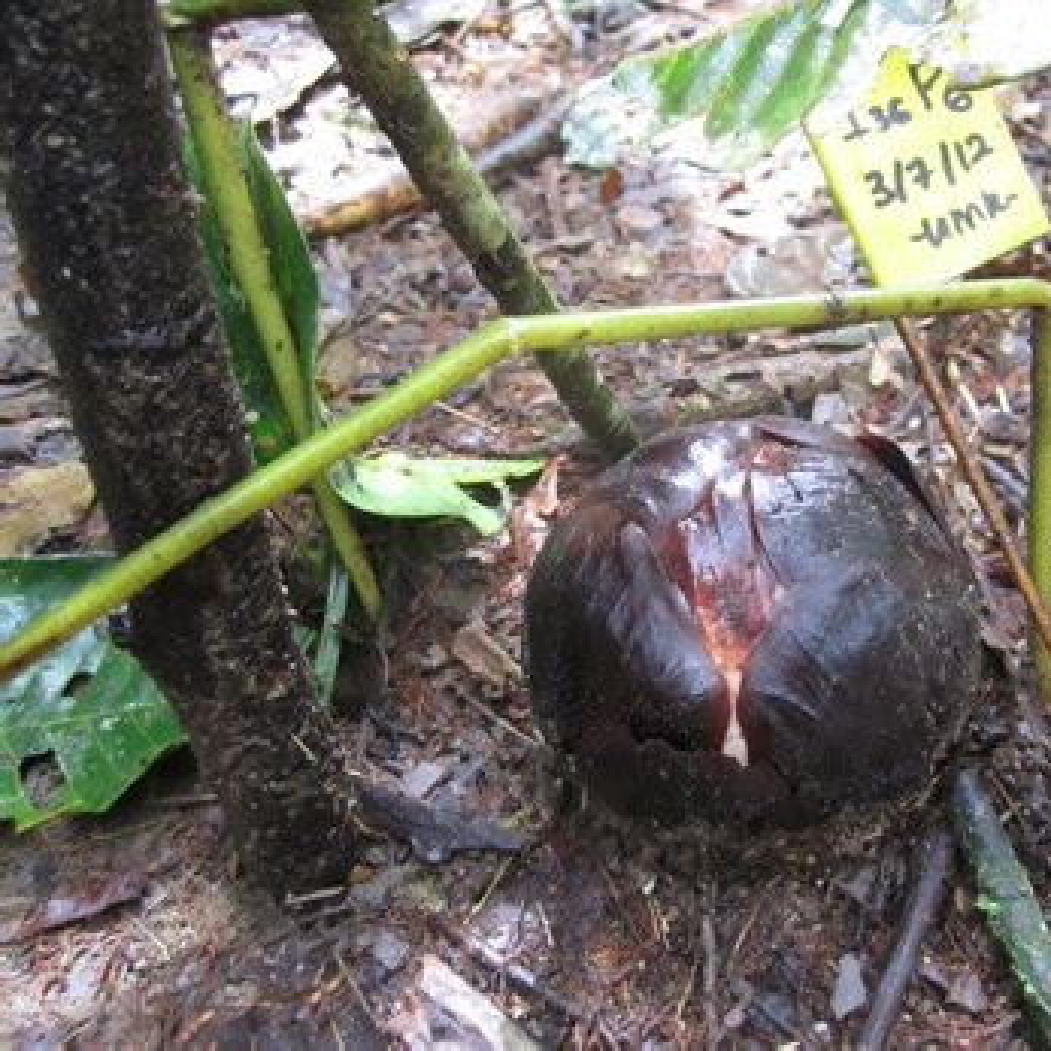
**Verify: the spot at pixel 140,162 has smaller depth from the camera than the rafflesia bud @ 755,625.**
yes

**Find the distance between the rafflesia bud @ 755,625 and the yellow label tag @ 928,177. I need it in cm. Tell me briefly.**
Just about 18.0 centimeters.

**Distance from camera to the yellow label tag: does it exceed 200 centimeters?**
no

